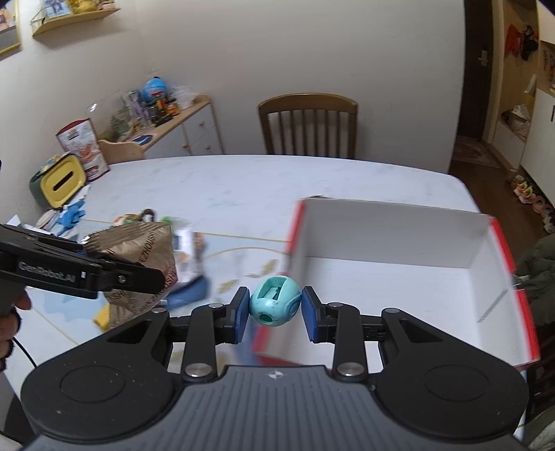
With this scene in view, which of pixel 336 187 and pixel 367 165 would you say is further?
pixel 367 165

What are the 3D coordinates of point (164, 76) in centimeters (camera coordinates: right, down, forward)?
(-60.9, -85.6, 115.2)

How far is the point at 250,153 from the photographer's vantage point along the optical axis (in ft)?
4.606

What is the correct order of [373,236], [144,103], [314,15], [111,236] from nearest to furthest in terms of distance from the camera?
[111,236] → [373,236] → [314,15] → [144,103]

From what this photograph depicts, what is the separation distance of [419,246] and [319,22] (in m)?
1.069

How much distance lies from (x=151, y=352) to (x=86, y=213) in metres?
0.751

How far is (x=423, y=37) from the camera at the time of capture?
0.757m

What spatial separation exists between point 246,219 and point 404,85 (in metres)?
1.027

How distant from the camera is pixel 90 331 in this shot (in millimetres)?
329

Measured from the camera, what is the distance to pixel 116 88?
0.936m

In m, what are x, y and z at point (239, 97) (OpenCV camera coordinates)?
(-0.180, -0.681, 1.183)

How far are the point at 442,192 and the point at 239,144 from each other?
1.135 metres

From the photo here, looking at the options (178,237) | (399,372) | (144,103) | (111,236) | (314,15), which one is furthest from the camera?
(144,103)

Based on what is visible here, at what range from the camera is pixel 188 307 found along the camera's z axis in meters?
0.355

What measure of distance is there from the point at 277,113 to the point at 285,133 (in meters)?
0.110

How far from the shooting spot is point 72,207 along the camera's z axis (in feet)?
1.907

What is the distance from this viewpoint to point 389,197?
484 millimetres

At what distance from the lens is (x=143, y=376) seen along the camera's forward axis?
49 millimetres

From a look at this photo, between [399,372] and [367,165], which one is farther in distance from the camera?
[367,165]

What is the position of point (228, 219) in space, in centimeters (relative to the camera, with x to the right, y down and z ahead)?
(-8.9, -2.5, 49.5)

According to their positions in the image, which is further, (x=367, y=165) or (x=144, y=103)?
(x=144, y=103)

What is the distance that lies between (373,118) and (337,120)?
0.207 m

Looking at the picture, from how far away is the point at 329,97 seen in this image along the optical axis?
99.2 cm
